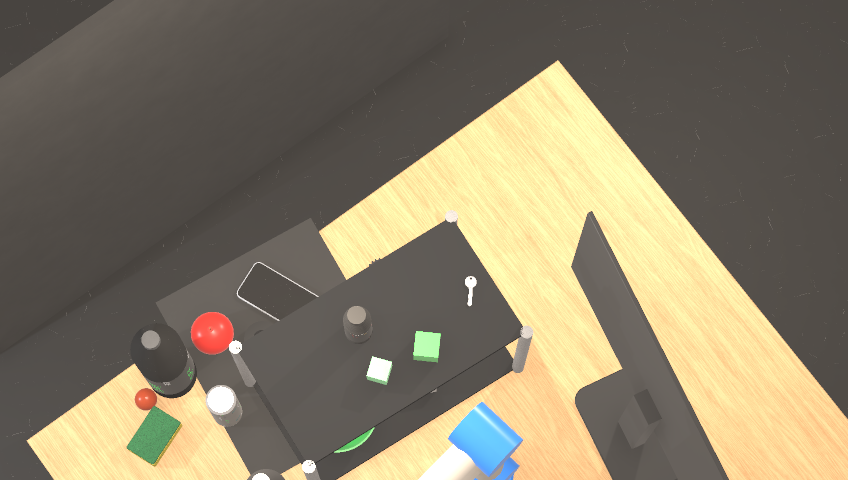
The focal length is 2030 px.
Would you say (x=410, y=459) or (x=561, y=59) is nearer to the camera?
(x=410, y=459)

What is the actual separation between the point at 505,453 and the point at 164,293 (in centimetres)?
145.1

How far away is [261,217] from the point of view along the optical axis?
4.385 metres

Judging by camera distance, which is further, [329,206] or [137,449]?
[329,206]

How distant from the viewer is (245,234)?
14.356 ft

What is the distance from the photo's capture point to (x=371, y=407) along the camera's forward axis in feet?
10.903

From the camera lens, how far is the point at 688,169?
441.5 cm

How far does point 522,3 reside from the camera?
4.509 metres

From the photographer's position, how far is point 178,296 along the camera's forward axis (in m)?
3.687

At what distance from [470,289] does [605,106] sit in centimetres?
118.7

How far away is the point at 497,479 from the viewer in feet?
11.317

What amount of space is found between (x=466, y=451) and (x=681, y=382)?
2.243ft

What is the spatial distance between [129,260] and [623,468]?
1.287 metres

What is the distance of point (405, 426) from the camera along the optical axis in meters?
3.618

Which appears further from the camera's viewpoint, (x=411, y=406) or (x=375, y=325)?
(x=411, y=406)

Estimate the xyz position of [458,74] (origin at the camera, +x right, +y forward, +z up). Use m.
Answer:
(0.076, 4.467, 0.364)

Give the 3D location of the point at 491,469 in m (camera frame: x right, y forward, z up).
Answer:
(0.102, 3.086, -0.348)
